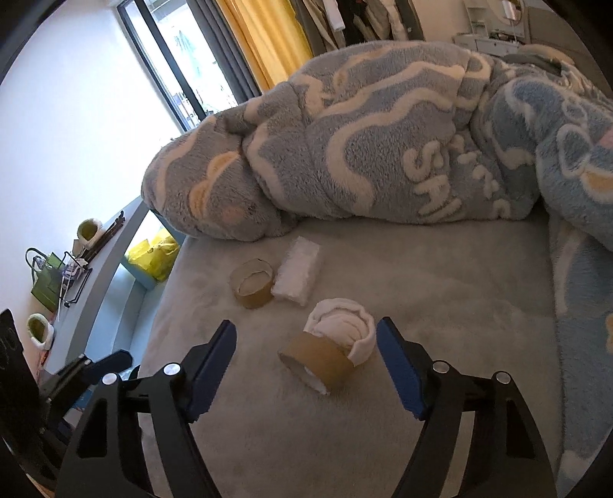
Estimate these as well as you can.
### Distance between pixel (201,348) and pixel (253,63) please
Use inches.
73.8

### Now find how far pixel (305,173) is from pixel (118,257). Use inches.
24.6

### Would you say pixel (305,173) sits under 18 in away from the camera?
yes

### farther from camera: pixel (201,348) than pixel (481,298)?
no

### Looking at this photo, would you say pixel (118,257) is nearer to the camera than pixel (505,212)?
no

